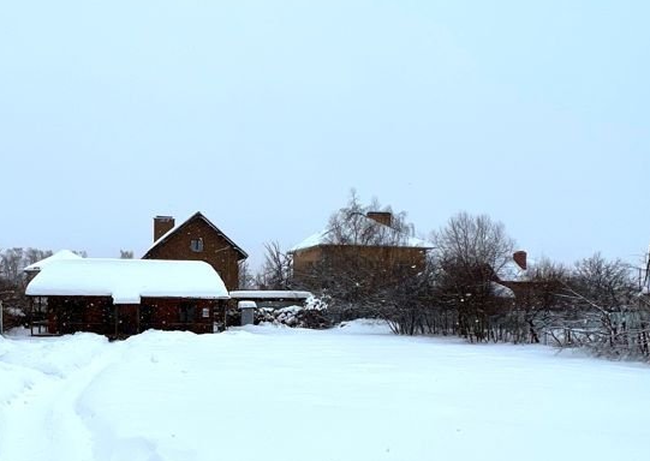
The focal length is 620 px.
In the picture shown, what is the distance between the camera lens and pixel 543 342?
27.1 metres

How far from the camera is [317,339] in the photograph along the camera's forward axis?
29.1m

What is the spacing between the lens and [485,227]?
5178 cm

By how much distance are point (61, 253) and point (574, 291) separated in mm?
34605

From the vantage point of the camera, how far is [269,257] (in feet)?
191

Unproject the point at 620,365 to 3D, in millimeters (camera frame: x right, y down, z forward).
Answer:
(8107, 3919, 18782)

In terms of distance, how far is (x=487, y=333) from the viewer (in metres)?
28.9

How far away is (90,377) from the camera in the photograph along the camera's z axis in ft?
45.2

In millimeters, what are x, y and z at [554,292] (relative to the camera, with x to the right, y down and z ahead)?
(10055, 2967, 29999)

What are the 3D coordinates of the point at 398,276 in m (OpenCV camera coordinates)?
(4.03, 2.91, 38.02)

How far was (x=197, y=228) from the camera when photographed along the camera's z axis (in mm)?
42407

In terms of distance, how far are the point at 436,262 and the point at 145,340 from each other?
1768 centimetres

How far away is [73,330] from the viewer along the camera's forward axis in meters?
29.6

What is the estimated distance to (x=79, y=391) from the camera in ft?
38.3

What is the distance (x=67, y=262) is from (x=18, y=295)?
10425 mm

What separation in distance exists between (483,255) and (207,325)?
51.9ft
